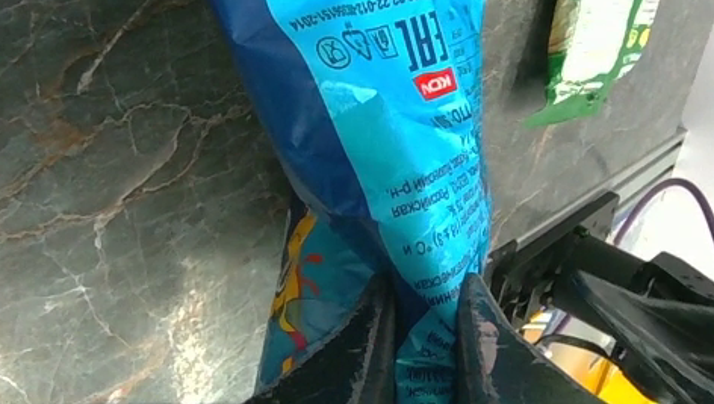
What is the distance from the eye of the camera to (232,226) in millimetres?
227

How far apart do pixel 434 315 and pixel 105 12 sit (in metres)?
0.107

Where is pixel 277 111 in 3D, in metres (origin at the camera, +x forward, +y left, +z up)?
(0.119, 0.014, 0.016)

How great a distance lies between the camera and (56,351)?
19.6cm

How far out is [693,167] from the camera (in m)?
0.695

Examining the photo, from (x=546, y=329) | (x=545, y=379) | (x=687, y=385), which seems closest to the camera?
(x=545, y=379)

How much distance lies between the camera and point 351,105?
0.381ft

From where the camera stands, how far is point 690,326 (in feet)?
0.663

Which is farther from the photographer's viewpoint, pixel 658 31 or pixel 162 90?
pixel 658 31

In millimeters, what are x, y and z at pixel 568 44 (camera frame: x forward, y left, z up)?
(307, -103, 76)

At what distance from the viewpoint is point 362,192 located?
0.402ft

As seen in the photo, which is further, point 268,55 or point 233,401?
point 233,401

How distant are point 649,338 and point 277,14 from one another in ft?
0.453

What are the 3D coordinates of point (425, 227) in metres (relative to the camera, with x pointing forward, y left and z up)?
(0.125, -0.014, -0.005)

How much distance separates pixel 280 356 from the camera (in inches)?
6.25

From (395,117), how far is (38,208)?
104mm

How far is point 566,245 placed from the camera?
1.553ft

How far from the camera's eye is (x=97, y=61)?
0.168 m

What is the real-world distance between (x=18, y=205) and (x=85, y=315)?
0.043 metres

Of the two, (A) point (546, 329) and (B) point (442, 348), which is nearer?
(B) point (442, 348)

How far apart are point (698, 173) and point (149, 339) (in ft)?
2.156

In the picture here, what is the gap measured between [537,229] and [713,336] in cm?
25.0

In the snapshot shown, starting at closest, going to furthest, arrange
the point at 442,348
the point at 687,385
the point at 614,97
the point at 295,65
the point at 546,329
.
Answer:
the point at 295,65 → the point at 442,348 → the point at 687,385 → the point at 614,97 → the point at 546,329
